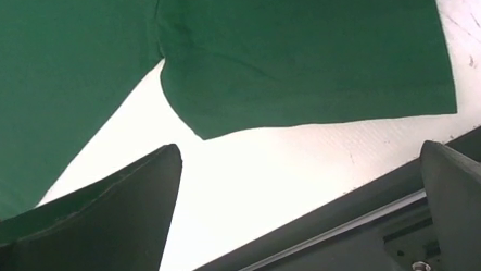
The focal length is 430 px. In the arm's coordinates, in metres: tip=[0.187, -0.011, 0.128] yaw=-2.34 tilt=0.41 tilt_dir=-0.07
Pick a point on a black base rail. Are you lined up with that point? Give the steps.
Black base rail: at (389, 217)
Going straight down, the gripper lands at: (356, 26)
Offset right in the picture ≈ 0.034 m
Offset up in the picture ≈ -0.160 m
Picture right, in the arm's axes = (cos(yaw), sin(yaw)) = (cos(-2.34), sin(-2.34)) = (-0.696, -0.718)
Picture up, in the arm's axes = (-sin(yaw), cos(yaw)) = (0.718, -0.696)
Move = offset right × picture right + offset up × picture up = 0.034 × (-0.696, -0.718) + (-0.160) × (0.718, -0.696) = (-0.139, 0.087) m
New position = tip + move = (0.187, -0.011) + (-0.139, 0.087) = (0.048, 0.076) m
Length of the move = √((-0.139)² + 0.087²) = 0.164 m
Lined up (within 0.02 m)? 0.164 ≥ 0.02, so no
